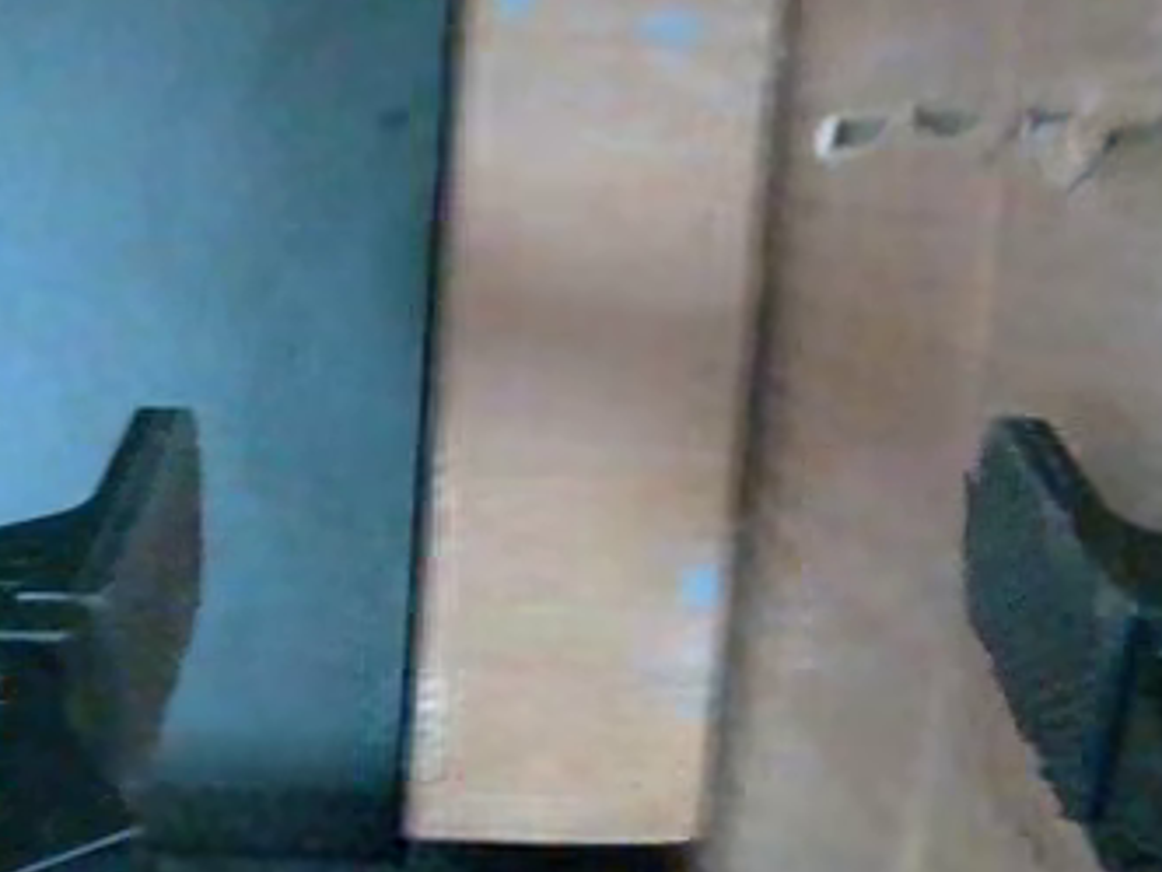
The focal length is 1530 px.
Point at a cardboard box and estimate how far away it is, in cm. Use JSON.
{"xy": [596, 355], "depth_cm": 25.4}
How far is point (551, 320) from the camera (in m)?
0.252
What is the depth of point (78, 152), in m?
0.288
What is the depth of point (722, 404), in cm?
25.7
